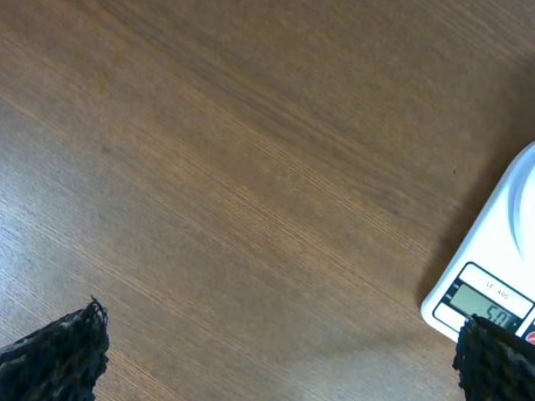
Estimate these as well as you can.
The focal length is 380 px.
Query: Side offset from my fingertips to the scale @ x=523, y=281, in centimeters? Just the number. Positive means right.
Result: 19.2
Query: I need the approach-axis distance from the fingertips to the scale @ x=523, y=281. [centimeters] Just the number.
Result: 17.7
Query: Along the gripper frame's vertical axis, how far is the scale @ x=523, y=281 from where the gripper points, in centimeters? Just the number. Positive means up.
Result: -12.2
